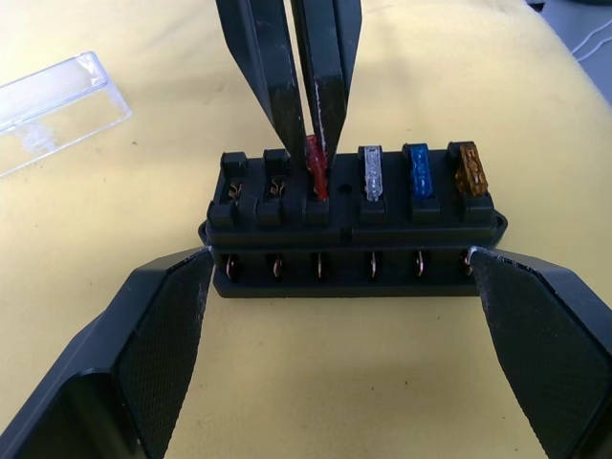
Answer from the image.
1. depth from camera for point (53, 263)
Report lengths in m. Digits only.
0.153
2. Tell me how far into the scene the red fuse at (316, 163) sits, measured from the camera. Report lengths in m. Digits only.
0.112
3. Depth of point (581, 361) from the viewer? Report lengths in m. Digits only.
0.062
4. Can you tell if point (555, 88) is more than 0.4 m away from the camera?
nope
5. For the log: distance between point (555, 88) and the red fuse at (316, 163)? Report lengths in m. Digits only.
0.153
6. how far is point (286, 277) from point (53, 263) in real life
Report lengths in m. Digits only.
0.102
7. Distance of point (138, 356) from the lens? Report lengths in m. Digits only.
0.061
